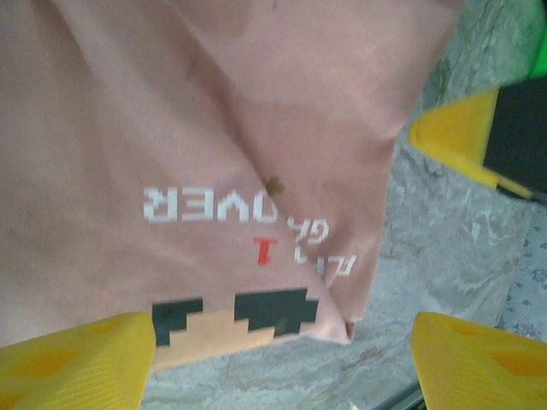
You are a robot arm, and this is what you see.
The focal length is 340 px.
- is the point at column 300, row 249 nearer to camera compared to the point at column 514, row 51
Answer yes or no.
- yes
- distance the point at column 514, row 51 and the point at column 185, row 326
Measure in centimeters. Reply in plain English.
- Close to 42.7 centimetres.
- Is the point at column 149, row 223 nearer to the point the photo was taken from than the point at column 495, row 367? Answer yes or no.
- no
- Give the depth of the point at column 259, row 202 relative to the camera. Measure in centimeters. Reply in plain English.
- That's 14.0 centimetres.
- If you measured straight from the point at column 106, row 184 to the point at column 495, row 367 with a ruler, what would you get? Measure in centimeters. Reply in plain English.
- My estimate is 12.6 centimetres.
